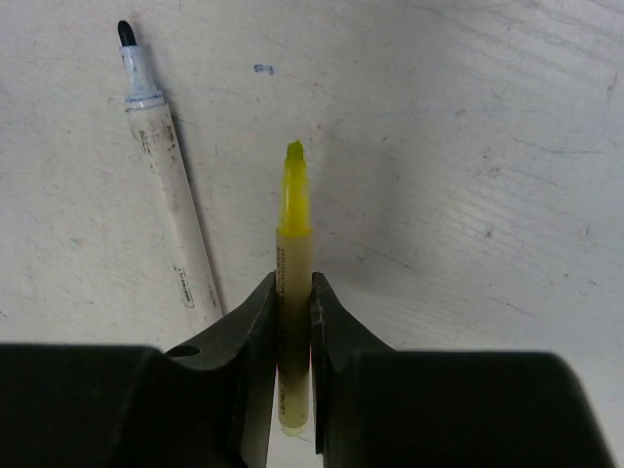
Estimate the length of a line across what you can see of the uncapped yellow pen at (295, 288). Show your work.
True size ~ 1.0 cm
Endpoints: (277, 288), (310, 288)
Size in pixels = 310 - 277 = 33 px
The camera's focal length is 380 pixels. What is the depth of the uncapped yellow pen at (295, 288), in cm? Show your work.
Depth = focal length * true size / size in pixels = 380 * 1.0 / 33 = 11.5 cm
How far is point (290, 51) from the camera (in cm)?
12.2
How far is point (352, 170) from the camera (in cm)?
13.6
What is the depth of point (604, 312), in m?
0.139
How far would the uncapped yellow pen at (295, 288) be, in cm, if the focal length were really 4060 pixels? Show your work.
Depth = focal length * true size / size in pixels = 4060 * 1.0 / 33 = 123.0 cm
